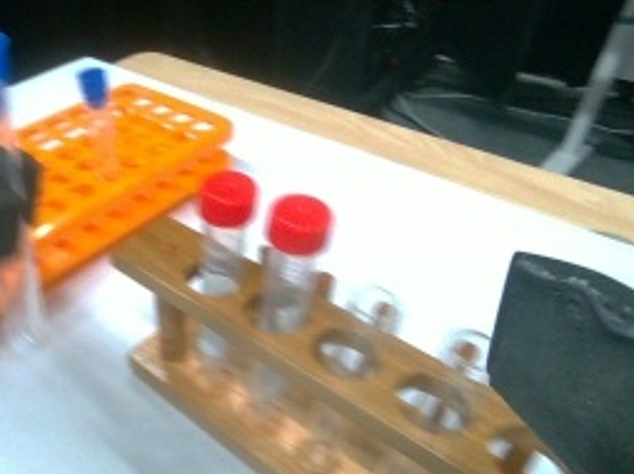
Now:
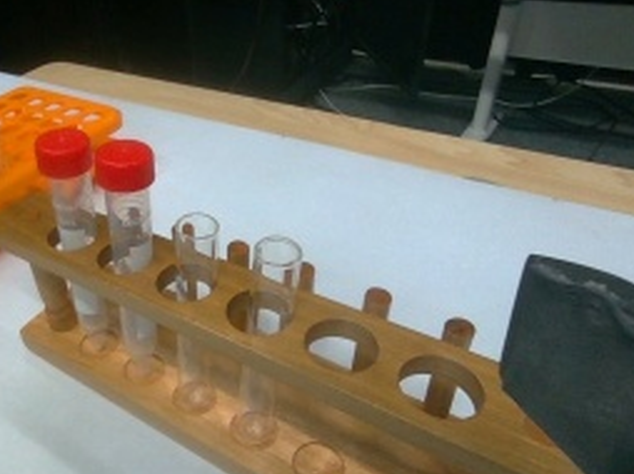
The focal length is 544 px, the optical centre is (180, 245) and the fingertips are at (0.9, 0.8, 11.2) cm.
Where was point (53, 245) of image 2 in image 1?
[188, 283]
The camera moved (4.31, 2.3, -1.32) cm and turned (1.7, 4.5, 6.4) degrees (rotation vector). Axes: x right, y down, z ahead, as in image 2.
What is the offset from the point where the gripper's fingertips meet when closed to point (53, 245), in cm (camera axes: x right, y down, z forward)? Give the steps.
In image 1: (188, 283)
Lens distortion: small
Corrected for the turn = (188, 283) rotated by (-1.7, -4.5, -6.4) degrees = (150, 301)
Parallax in x = 150 - 53 = 97 px
Pixels from centre = 150 - 180 = -30 px
Depth = (focal length * move right - pixels from centre * move ahead) / parallax = (544 * 4.31 - (-30) * (-1.32)) / 97 = (2344.64 - 39.6) / 97 = 2305.04 / 97 = 23.8 cm
Right of the camera = (x - centre x) * depth / focal length = (53 - 180) * 23.8 / 544 = -5.6 cm
Down from the camera = (y - centre y) * depth / focal length = (245 - 245) * 23.8 / 544 = 0.0 cm
From the fingertips = (right, down, depth) - fingertips = (-5.6, 0.0, 23.8) - (0.9, 0.8, 11.2) = (-6.5, -0.8, 12.6) cm
Between the fingers? no
